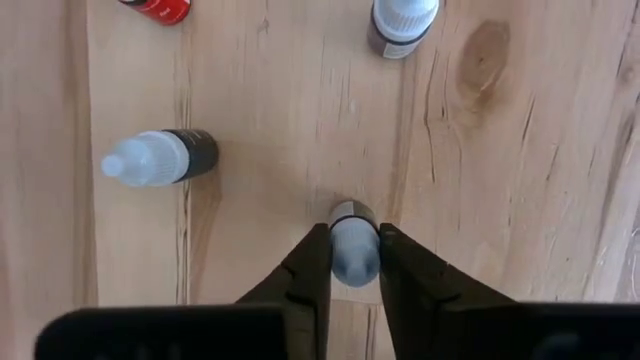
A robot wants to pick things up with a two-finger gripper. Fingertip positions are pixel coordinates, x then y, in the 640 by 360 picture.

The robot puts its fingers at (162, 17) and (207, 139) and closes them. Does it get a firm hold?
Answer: No

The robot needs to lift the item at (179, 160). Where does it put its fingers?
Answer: [[155, 208], [196, 95]]

